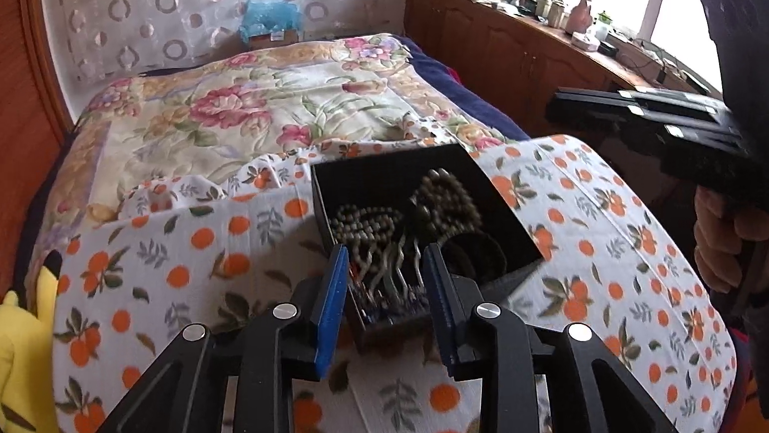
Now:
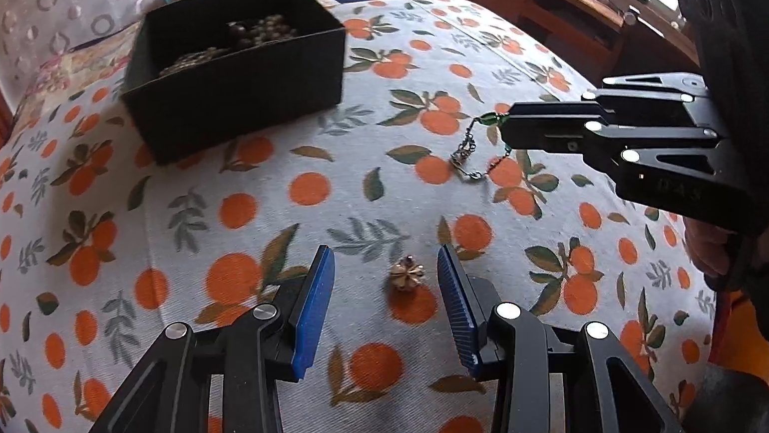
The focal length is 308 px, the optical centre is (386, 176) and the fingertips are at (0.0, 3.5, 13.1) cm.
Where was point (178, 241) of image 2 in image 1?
[395, 423]
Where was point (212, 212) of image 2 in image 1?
[422, 399]
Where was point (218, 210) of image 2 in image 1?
[428, 398]
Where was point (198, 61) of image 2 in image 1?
[376, 232]
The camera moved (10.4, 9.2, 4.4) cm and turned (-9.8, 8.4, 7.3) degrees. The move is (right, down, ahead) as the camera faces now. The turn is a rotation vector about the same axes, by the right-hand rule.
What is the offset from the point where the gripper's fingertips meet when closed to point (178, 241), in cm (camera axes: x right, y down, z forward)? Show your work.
In image 1: (395, 423)
Lens distortion: too large to triangulate
Depth ≈ 12.5 cm
Right of the camera ≈ -10.4 cm
Down from the camera ≈ 3.2 cm
Offset = (right, down, depth) - fingertips = (-10.4, 3.2, 12.5) - (0.0, 3.5, 13.1) = (-10.4, -0.3, -0.6) cm
If I closed now, would that point be between the fingertips? no
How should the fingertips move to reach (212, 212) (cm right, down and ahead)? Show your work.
In image 1: (422, 399)
Lens distortion: too large to triangulate
Depth ≈ 13.8 cm
Right of the camera ≈ -8.9 cm
Down from the camera ≈ 1.8 cm
Offset = (right, down, depth) - fingertips = (-8.9, 1.8, 13.8) - (0.0, 3.5, 13.1) = (-8.9, -1.7, 0.7) cm
If I closed now, would that point be between the fingertips? no
